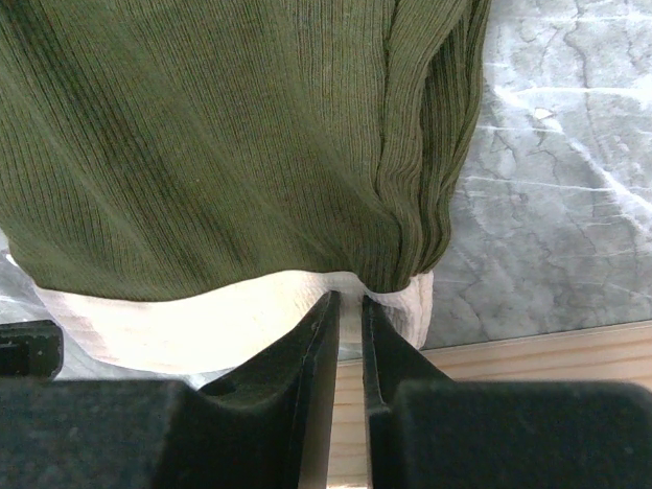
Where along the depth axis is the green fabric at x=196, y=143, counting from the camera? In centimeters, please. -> Close to 12.1 cm.
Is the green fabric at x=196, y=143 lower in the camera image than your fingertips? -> No.
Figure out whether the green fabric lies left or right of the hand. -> Looks like left.
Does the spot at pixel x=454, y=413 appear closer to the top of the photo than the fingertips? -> No.
